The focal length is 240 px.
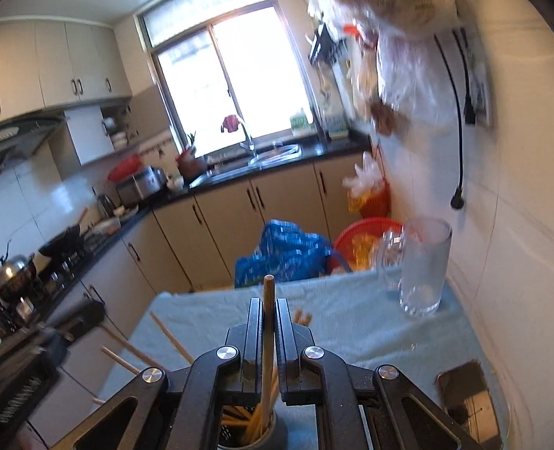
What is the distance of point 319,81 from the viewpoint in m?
1.507

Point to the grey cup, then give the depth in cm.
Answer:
(268,435), 16.8 cm

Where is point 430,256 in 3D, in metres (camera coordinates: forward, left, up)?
(0.292, -0.222, -0.041)

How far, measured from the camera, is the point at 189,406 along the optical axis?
0.048 meters

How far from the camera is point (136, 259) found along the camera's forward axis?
126.1cm

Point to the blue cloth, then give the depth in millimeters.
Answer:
(346, 324), 379 millimeters

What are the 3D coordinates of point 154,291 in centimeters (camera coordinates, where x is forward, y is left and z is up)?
(135.0, 78.7, -41.8)

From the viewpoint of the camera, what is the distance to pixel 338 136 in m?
1.587

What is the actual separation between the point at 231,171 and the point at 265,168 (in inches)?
12.21

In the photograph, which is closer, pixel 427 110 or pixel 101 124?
pixel 427 110

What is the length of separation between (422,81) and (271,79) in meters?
1.551

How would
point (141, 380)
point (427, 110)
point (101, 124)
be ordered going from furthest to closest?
point (101, 124) > point (427, 110) > point (141, 380)

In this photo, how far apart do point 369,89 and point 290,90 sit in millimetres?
1210

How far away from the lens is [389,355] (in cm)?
29.8

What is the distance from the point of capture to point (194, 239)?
158.0cm

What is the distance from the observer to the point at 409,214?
2.868ft

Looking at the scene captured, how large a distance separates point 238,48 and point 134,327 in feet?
6.965

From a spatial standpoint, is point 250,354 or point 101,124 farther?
point 101,124

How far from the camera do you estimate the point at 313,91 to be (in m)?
1.558

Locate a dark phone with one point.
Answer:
(467, 402)

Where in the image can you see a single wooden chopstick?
(267, 326)
